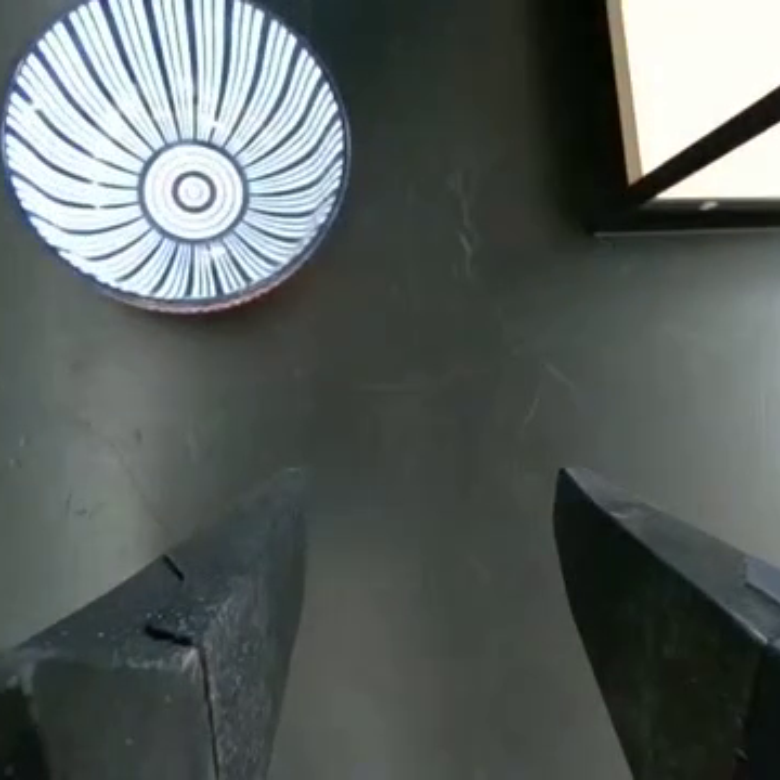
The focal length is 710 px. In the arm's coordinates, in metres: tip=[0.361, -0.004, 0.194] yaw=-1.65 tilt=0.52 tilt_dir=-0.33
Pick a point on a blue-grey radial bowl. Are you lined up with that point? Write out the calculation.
Blue-grey radial bowl: at (174, 150)
Where the gripper would land: (338, 498)
Error right in the picture ≈ -0.071 m
Error up in the picture ≈ 0.142 m
Picture right, in the arm's axes = (cos(yaw), sin(yaw)) = (cos(-1.65), sin(-1.65)) = (-0.079, -0.997)
Picture up, in the arm's axes = (-sin(yaw), cos(yaw)) = (0.997, -0.079)
Move = error right × picture right + error up × picture up = -0.071 × (-0.079, -0.997) + 0.142 × (0.997, -0.079) = (0.147, 0.060) m
New position = tip + move = (0.361, -0.004) + (0.147, 0.060) = (0.508, 0.056) m
Distance to move = √(0.147² + 0.060²) = 0.159 m
Lined up (within 0.02 m)? 0.159 ≥ 0.02, so no
